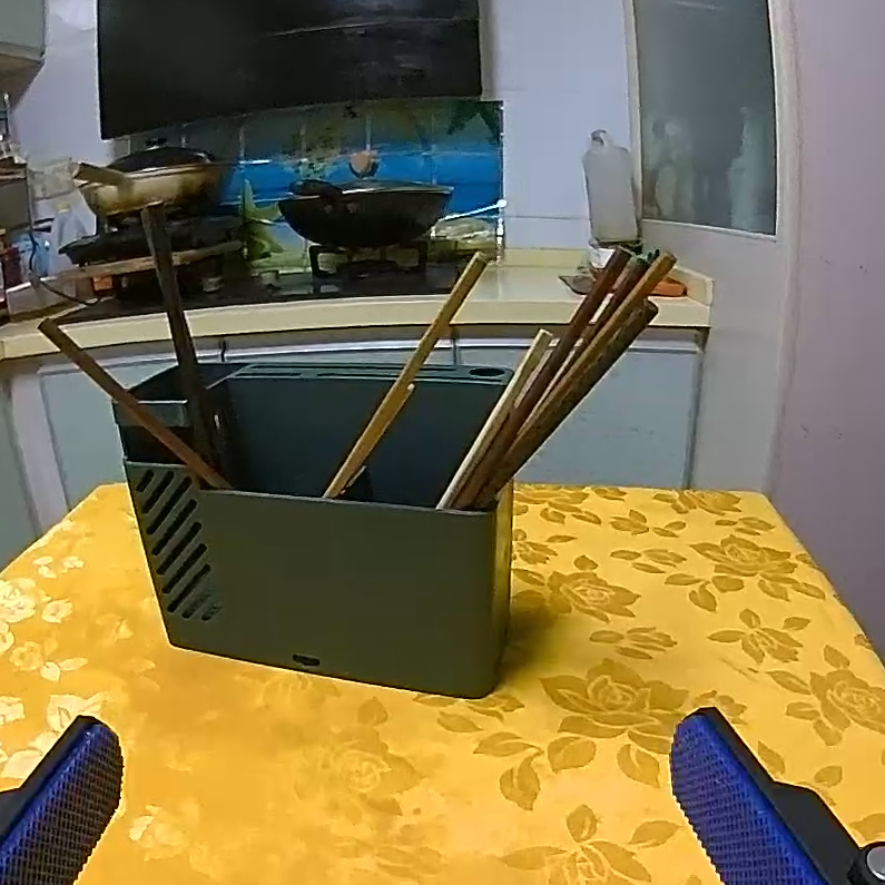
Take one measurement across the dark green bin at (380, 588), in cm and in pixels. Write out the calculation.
Actual span ≈ 17.4 cm
Opposite edges: (310, 671), (316, 365)
Span in the image = √((316 − 310)² + (671 − 365)²) = 306 px
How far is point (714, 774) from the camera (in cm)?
9.4
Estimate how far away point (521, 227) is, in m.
1.412
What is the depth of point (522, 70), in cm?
124.2
